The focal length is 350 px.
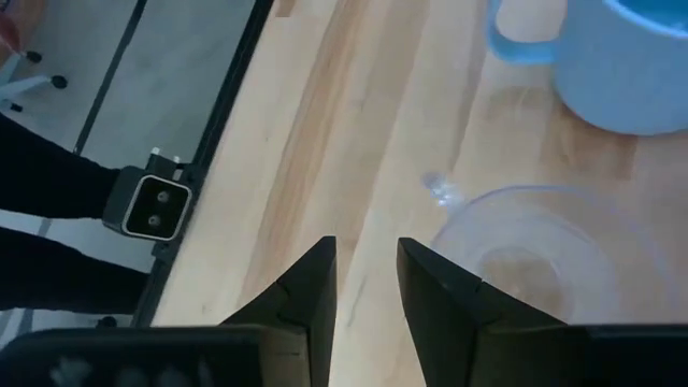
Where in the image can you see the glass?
(538, 258)

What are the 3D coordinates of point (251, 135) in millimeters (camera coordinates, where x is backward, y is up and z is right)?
(-280, 46, -73)

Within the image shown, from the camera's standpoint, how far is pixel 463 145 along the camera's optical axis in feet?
0.717

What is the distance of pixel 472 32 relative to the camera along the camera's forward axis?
234 millimetres

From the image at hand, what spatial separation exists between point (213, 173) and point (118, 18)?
2.195 metres

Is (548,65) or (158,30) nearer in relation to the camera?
(548,65)

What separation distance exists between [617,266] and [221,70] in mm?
1582

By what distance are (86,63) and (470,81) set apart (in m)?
2.358

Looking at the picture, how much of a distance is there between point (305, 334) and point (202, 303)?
0.234m

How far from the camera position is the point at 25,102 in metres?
2.073

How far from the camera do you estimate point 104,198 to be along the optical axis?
2.770 ft

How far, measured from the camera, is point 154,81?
166.2cm

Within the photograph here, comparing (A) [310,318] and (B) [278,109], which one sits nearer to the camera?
(A) [310,318]

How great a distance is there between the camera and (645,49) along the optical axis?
0.124 metres

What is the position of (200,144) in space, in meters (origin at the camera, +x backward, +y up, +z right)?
(-0.297, 0.041, -0.121)

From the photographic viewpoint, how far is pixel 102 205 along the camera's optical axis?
0.849 m

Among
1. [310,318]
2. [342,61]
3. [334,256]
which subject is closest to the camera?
[310,318]

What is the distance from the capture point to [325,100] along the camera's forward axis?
264 millimetres
